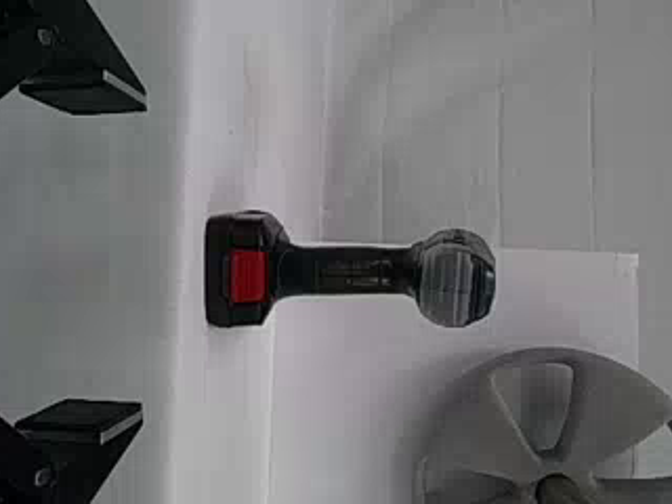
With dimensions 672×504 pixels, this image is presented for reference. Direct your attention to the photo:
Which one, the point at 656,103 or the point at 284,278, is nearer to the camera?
the point at 284,278

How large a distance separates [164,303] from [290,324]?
0.29 meters

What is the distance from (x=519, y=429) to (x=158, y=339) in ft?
1.22

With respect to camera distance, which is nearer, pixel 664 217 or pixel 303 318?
pixel 303 318

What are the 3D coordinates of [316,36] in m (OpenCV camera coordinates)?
(-0.038, -0.422, 0.889)

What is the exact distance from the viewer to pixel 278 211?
499 mm

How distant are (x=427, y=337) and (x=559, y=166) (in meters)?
0.81

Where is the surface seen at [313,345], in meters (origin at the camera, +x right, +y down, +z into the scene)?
(-0.024, 0.103, 0.500)

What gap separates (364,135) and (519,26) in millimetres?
482

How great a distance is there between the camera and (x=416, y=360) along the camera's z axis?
1.620 ft

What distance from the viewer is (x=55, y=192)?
0.734ft

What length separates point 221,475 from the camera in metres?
0.30

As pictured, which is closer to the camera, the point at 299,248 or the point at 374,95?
the point at 299,248

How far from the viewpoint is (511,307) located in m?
0.49

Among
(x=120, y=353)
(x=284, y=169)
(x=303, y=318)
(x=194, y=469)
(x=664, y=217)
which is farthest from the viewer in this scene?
(x=664, y=217)

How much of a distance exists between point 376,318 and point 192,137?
32.2cm

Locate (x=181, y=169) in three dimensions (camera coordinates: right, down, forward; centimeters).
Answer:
(-7.5, -4.0, 22.4)

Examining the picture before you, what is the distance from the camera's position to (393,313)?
49.9 centimetres

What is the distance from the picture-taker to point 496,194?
3.580ft

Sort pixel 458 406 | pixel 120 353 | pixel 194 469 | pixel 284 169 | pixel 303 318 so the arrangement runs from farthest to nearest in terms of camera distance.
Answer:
pixel 284 169 → pixel 303 318 → pixel 458 406 → pixel 194 469 → pixel 120 353

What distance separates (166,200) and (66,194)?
0.162ft

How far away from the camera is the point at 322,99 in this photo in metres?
1.05

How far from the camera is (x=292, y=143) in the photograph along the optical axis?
60.7 cm
